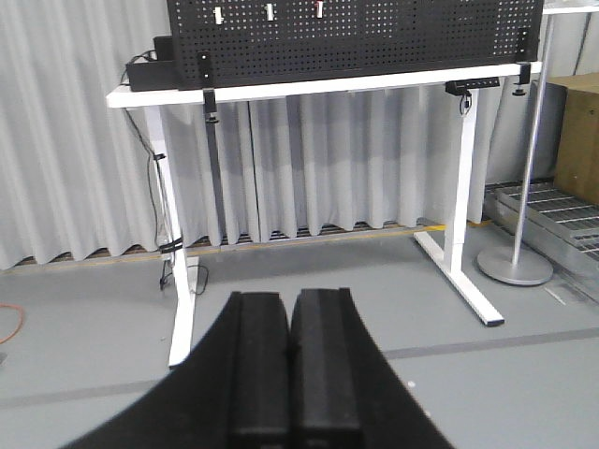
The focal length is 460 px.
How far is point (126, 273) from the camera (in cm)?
197.2
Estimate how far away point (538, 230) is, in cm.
188.8
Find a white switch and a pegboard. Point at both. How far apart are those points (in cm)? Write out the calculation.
White switch: pixel (217, 19), depth: about 112.8 cm
Pegboard: pixel (360, 37), depth: about 120.0 cm
Difference across the image: about 36.0 cm
Depth difference = 120.0 - 112.8 = 7.2 cm
Distance = sqrt(difference across the image^2 + depth difference^2) = sqrt(36.0^2 + 7.2^2) = 36.7 cm
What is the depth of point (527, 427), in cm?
117.0
